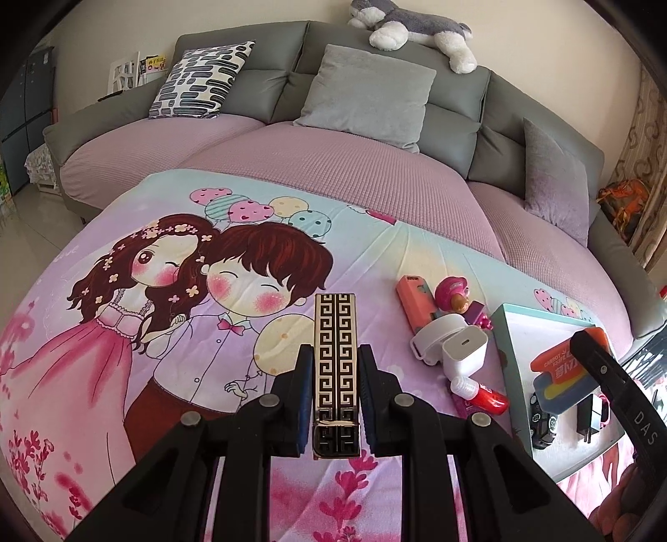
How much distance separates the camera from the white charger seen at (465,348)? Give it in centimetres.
20 centimetres
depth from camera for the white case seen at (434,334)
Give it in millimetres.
217 millimetres
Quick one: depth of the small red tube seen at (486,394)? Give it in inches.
7 inches
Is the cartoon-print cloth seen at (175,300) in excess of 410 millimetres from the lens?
nope
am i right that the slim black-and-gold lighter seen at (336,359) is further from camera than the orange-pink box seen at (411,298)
nope
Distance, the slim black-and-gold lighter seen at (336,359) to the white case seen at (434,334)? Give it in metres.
0.14 metres
